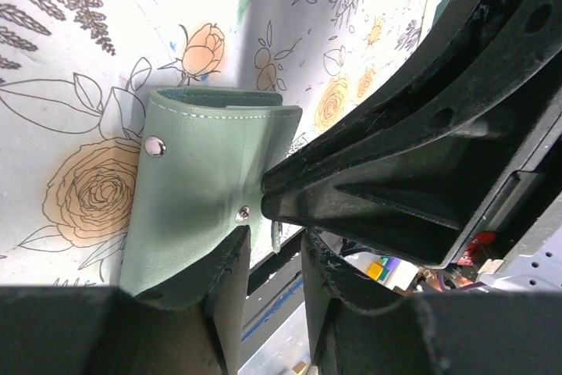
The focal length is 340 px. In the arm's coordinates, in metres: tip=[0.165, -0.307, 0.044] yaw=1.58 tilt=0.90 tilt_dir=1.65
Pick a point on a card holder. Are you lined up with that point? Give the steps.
Card holder: at (218, 130)
Going straight down, the gripper lands at: (244, 213)
Offset right in the image ≈ -0.009 m
Offset up in the image ≈ 0.053 m
Image right, in the arm's axes = (cos(yaw), sin(yaw)) = (cos(1.58), sin(1.58)) = (-0.009, 1.000)
Image up, in the arm's axes = (-sin(yaw), cos(yaw)) = (-1.000, -0.009)
Move = offset right * image right + offset up * image up = -0.009 * (-0.009, 1.000) + 0.053 * (-1.000, -0.009) = (-0.053, -0.009) m
New position = tip + move = (0.165, -0.307) + (-0.053, -0.009) = (0.112, -0.316) m
Distance to move = sqrt((-0.053)^2 + (-0.009)^2) = 0.054 m
Lined up (within 0.02 m)? 0.054 >= 0.02, so no
